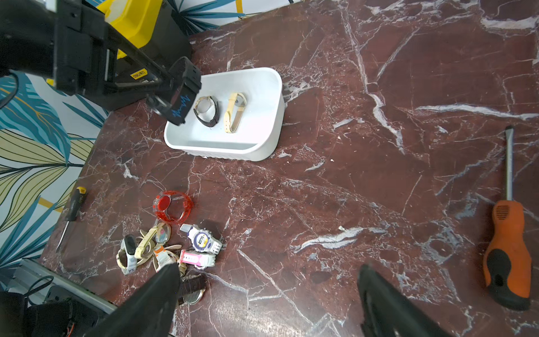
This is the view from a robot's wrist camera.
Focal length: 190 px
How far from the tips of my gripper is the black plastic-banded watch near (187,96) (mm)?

206 mm.

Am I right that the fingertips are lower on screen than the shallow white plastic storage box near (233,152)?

Yes.

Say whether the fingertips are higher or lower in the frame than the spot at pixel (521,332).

Higher.

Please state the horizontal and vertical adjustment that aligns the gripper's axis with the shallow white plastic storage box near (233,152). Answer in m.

0.053 m to the left and 0.033 m down.

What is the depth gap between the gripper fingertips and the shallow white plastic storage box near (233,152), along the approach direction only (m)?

0.224 m.

